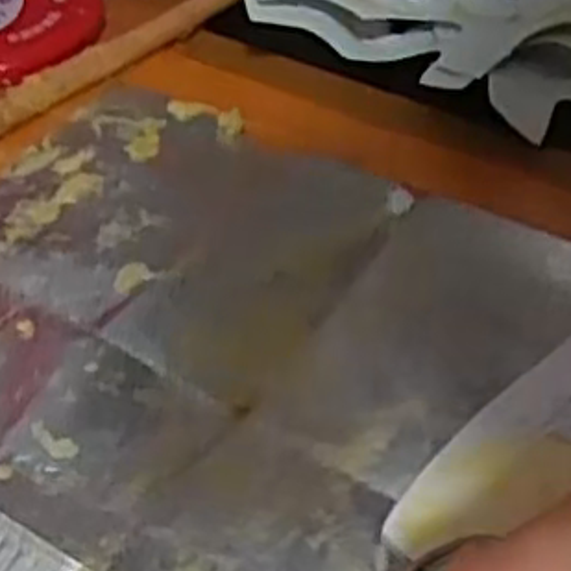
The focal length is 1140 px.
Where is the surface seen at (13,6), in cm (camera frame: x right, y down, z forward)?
(-9.0, -9.3, 37.1)

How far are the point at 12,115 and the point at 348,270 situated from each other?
0.11m

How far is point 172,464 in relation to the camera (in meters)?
0.26

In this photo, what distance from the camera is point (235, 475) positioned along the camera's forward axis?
25.9cm

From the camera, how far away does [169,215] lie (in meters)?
0.31

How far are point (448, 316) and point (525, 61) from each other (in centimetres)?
10.6

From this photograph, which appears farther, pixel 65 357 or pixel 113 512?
pixel 65 357

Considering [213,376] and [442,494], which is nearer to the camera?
[442,494]

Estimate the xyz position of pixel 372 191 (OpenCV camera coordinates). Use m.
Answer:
(0.024, -0.027, 0.322)

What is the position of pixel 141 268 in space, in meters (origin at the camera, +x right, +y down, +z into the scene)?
(-0.037, -0.004, 0.292)

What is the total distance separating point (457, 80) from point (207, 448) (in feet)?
0.45

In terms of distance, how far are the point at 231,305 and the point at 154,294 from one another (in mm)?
20

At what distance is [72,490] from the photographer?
0.25 metres

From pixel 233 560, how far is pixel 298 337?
6.7 centimetres

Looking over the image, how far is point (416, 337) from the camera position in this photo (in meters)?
0.28

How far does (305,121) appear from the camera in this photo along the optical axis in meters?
0.34

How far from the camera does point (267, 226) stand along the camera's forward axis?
1.033ft

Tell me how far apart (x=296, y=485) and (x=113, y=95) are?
14.8 cm

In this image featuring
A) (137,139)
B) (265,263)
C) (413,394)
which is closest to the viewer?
(413,394)

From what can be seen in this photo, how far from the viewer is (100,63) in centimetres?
35.3

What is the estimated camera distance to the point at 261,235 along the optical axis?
0.31 m

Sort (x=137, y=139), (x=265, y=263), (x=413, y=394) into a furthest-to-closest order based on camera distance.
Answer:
(x=137, y=139)
(x=265, y=263)
(x=413, y=394)

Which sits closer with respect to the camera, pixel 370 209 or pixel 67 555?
pixel 67 555
